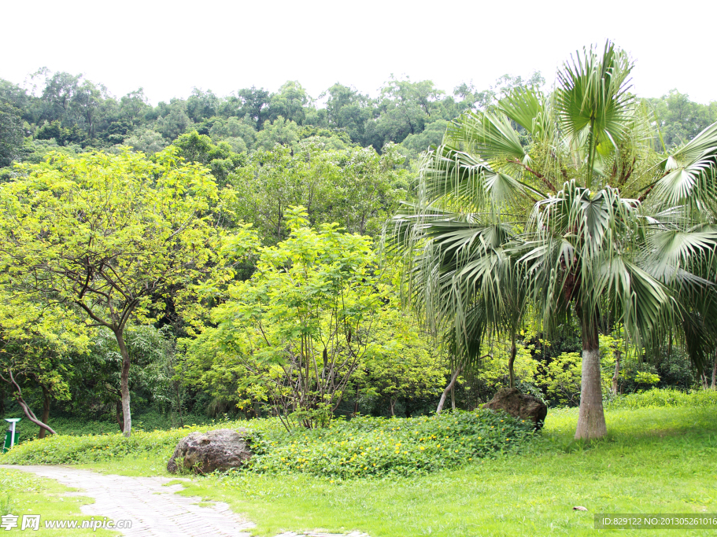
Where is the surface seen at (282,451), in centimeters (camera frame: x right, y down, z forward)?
(-128, 312, 853)

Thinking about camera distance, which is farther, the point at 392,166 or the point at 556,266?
the point at 392,166

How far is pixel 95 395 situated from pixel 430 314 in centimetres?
1976

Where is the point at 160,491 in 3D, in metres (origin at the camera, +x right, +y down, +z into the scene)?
(-2.89, 3.26, 7.34)

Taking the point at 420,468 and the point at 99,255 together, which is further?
the point at 99,255

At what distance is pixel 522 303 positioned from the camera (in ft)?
23.6

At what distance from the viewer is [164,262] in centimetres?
1316

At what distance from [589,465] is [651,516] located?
7.27 feet

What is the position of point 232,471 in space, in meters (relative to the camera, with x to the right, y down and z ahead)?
(-2.07, 3.34, 8.27)

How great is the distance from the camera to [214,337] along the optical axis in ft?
39.5

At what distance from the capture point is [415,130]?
43314 mm

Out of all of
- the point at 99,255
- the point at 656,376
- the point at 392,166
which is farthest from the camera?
the point at 392,166

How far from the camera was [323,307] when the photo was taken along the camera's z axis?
1027 centimetres

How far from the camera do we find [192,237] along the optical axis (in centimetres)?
1316

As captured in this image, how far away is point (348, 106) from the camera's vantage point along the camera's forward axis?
49.0 m

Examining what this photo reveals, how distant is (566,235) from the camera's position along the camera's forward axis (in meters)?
6.60

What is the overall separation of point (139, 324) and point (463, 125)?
18.8 meters

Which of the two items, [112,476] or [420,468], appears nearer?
[420,468]

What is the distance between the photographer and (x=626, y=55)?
6736mm

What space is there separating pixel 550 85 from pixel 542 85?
93cm

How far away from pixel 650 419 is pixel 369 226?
45.3 feet

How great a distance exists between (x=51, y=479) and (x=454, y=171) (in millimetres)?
8413

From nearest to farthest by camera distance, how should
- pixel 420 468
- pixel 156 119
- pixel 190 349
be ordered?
1. pixel 420 468
2. pixel 190 349
3. pixel 156 119
